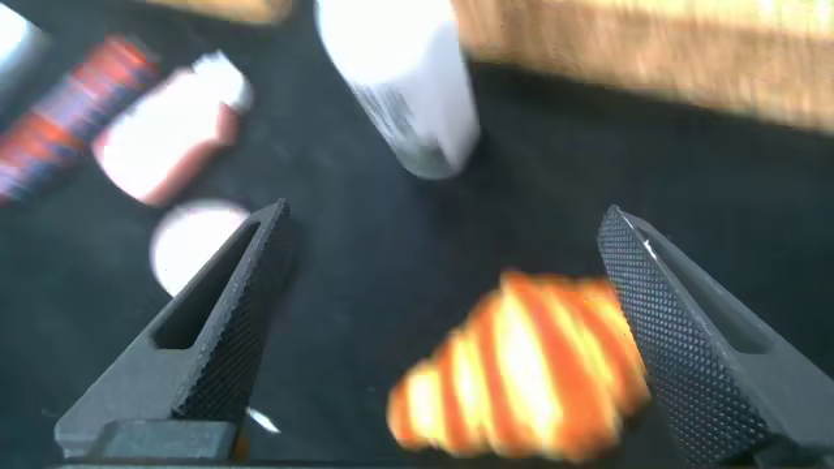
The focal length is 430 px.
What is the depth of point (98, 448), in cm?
6.0
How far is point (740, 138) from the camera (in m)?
0.23
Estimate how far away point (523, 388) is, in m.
0.18
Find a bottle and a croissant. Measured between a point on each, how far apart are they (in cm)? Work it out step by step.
Bottle: pixel (388, 38), depth ≈ 16.8 cm
Croissant: pixel (525, 390), depth ≈ 18.2 cm
Offset in the image plane ≈ 15.6 cm
Depth offset = 18.2 − 16.8 = 1.4 cm
Total distance = √(offset in the image plane² + depth offset²) = √(15.6² + 1.4²) = 15.7 cm
